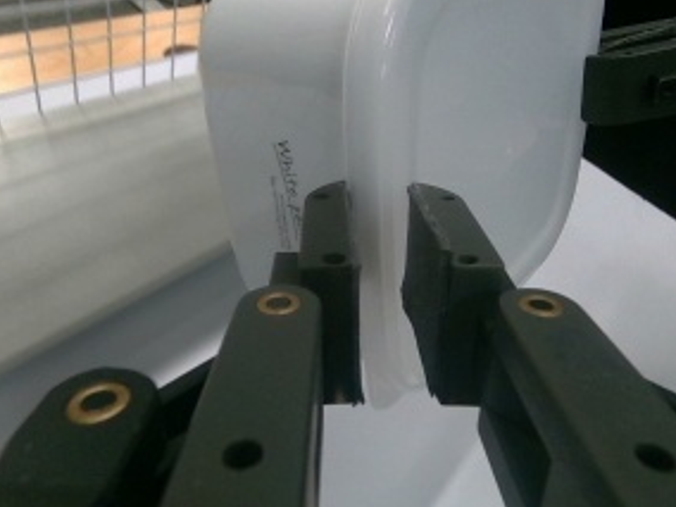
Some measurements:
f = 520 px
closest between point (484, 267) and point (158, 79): point (484, 267)
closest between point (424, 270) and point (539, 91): point (424, 270)
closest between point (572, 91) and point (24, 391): point (572, 91)
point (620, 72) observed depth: 16 centimeters
